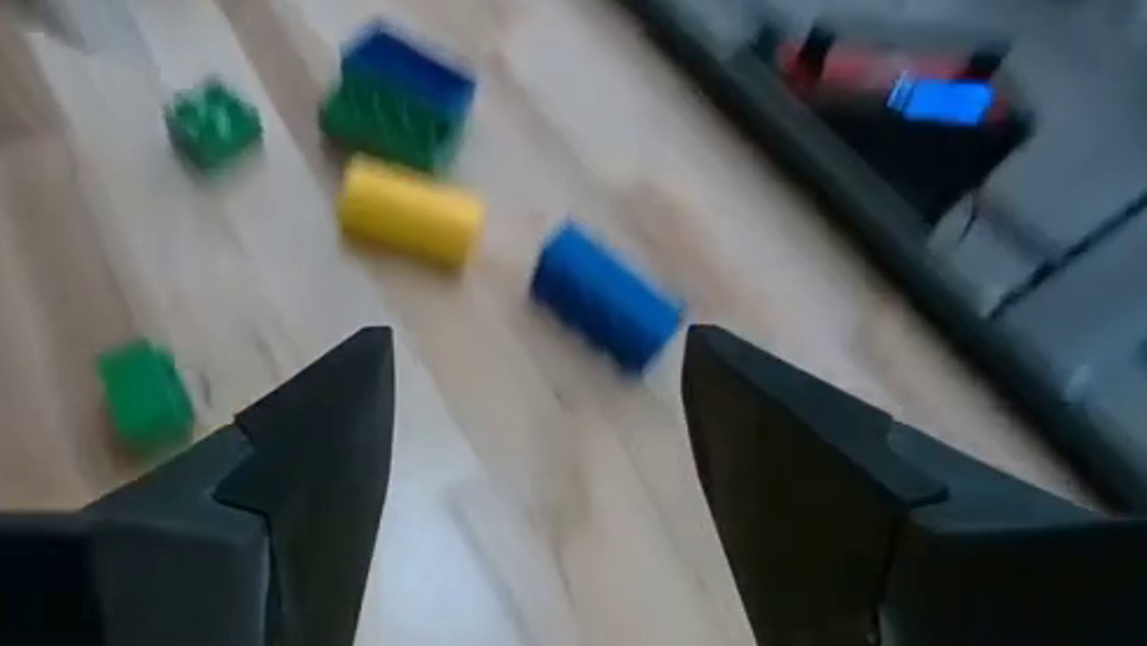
Please work out how wide the blue block at (x=602, y=295) is. Give it in centimetres.
4
depth of the blue block at (x=602, y=295)
Give it in centimetres.
31
Give me the range from the camera to the yellow block at (x=406, y=211). Give it in centimetres.
33
I'd like the real length of the blue block at (x=602, y=295), please. Give it in centimetres.
6
